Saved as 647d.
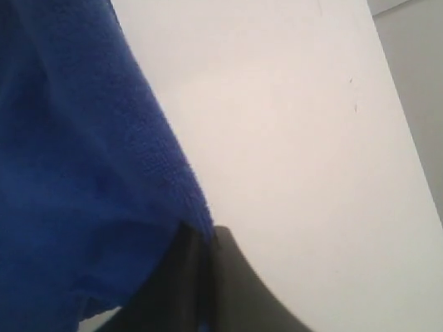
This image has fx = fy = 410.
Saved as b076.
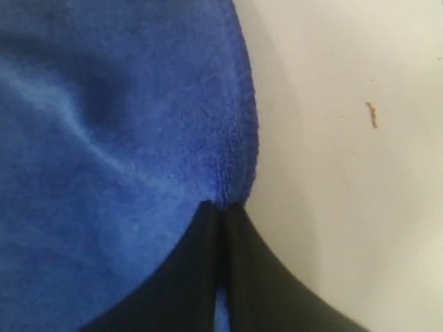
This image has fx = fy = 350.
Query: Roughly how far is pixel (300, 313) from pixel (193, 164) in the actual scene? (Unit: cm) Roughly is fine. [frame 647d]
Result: 13
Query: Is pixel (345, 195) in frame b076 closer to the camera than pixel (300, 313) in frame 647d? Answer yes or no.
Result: Yes
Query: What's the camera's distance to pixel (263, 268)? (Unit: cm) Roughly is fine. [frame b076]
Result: 8
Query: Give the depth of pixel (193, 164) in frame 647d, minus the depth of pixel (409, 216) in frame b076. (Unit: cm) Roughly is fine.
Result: 6
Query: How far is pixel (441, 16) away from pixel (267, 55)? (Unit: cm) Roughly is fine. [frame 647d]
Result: 44
